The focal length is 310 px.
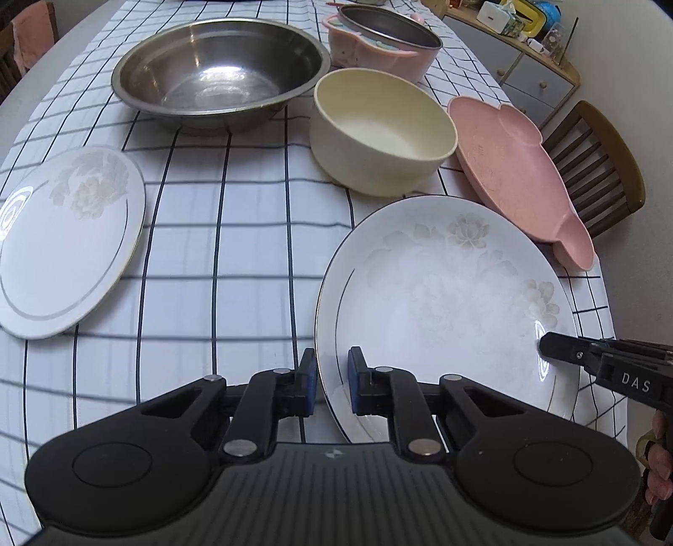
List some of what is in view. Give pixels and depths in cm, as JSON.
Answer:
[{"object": "cream bowl", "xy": [382, 130], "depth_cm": 24.9}, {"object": "large white plate", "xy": [445, 303], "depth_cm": 19.8}, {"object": "small white plate", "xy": [63, 243], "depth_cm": 15.8}, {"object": "steel bowl", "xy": [219, 71], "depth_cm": 24.9}]

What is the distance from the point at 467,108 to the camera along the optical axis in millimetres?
289

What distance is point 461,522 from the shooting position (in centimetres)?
3.7

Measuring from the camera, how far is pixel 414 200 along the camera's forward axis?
0.634ft

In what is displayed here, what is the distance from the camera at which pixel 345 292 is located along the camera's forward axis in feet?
0.558

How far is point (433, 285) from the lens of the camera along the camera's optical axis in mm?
198

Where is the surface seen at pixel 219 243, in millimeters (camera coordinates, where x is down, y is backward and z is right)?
(-24, -190, -72)

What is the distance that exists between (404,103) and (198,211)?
0.608ft

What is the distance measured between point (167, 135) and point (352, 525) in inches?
10.81

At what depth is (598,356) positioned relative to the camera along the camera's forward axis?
0.155 metres

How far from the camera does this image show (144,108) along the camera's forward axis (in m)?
0.159

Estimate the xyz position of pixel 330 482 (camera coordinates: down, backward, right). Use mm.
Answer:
(37, -50, 0)

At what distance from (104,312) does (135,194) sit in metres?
0.081

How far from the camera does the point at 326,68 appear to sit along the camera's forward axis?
21.1 cm

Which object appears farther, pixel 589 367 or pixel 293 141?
pixel 293 141

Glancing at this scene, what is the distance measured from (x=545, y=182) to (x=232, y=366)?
357mm

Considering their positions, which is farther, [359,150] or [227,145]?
[227,145]
